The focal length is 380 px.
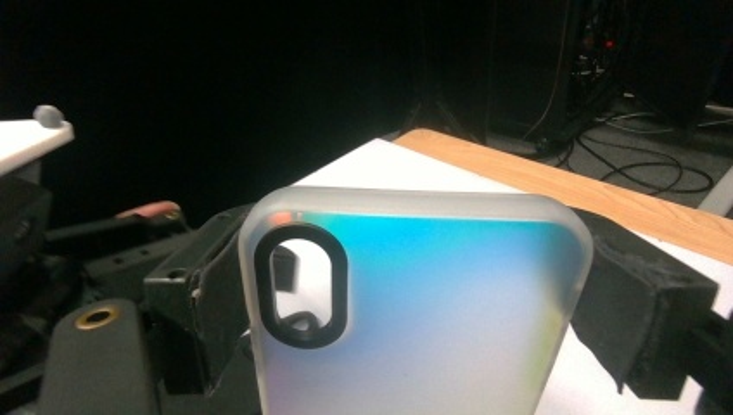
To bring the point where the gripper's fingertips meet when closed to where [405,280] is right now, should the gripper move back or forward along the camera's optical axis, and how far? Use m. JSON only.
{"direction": "back", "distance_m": 0.041}

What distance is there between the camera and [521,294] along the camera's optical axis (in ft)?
0.239

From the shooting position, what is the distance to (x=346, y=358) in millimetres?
79

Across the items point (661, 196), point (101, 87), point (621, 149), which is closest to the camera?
point (101, 87)

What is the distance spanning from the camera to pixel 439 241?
69 millimetres

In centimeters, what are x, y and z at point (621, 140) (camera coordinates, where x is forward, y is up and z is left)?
(161.1, 28.3, -110.4)

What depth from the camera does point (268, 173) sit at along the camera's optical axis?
125.5 centimetres

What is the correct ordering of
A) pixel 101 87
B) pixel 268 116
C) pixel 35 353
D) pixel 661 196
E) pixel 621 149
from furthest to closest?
1. pixel 621 149
2. pixel 661 196
3. pixel 268 116
4. pixel 101 87
5. pixel 35 353

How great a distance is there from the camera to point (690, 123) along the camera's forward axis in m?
1.358

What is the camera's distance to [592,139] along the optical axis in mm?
1658

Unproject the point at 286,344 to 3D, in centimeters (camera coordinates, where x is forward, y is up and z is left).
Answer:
(7.8, -2.9, 1.6)

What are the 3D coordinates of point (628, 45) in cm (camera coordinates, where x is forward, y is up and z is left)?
(163.7, 70.6, -115.3)

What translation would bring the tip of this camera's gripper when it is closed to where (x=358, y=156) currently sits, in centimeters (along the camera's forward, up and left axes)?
(46.2, 8.3, 2.0)

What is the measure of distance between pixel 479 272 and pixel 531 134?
1677 millimetres

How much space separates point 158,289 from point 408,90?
64.10 inches

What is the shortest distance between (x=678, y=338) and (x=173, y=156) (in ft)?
3.556

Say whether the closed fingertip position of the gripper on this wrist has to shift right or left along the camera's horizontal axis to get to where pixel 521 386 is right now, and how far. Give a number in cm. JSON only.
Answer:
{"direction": "right", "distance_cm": 2.5}

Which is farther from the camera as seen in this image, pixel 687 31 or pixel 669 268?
pixel 687 31

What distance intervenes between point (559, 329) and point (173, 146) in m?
1.059

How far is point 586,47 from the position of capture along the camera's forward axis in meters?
1.631

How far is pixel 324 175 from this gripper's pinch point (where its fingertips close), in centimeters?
44.2

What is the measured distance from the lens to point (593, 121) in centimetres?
176.7

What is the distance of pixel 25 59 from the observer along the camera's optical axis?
698 millimetres

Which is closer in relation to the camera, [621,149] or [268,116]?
[268,116]

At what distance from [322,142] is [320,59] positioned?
0.951ft

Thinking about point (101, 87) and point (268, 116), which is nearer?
point (101, 87)

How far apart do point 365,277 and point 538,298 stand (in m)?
0.034
